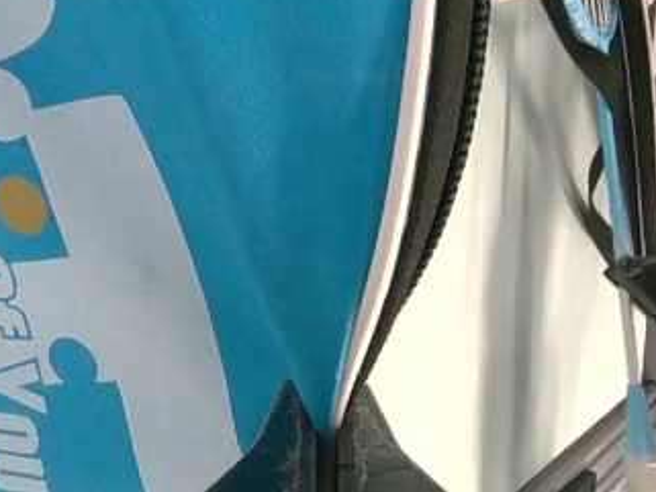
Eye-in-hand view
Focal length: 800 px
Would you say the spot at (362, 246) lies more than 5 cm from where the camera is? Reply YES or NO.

YES

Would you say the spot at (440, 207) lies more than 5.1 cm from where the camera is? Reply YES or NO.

YES

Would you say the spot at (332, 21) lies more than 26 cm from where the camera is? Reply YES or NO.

NO

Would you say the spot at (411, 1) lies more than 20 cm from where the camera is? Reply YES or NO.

NO

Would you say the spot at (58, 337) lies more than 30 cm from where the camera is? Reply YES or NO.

NO

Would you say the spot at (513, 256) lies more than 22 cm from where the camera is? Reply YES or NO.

YES

